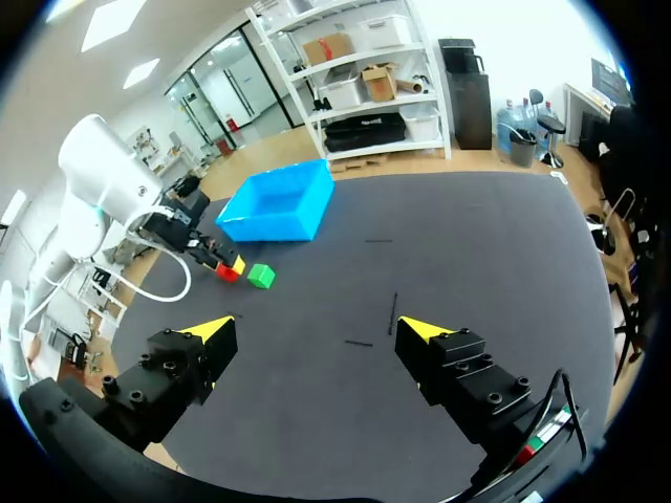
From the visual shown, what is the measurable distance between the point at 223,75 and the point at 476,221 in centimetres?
447.2

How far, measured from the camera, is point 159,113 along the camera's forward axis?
321.1 centimetres

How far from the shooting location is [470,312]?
21.9cm

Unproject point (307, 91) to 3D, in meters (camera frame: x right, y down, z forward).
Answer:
(-0.243, -2.336, 2.811)

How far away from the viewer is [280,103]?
313.3 centimetres

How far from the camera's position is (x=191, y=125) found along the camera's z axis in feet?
12.030

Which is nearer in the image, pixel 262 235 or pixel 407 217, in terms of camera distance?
pixel 407 217

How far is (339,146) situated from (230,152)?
310.4cm

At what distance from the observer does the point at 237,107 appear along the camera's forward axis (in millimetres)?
3338

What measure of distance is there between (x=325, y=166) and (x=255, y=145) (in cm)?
384.7

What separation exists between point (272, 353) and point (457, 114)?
6.415 ft

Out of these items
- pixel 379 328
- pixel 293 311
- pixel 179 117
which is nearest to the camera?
pixel 379 328

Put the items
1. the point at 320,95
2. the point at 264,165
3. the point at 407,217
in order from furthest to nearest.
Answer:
the point at 264,165 > the point at 320,95 > the point at 407,217

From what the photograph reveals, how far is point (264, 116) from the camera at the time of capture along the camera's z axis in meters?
3.436

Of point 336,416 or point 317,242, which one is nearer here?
point 336,416

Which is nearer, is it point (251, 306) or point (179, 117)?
point (251, 306)

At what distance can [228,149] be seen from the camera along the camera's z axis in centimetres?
388.6

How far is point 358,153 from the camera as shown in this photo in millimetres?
1794

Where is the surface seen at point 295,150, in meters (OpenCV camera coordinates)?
(-0.365, -1.204, 2.655)

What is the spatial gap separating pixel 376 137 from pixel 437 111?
573 millimetres

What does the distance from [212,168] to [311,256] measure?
4.481 m

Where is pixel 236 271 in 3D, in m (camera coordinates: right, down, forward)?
(-0.158, 0.050, 0.379)

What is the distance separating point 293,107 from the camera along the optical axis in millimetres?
3185
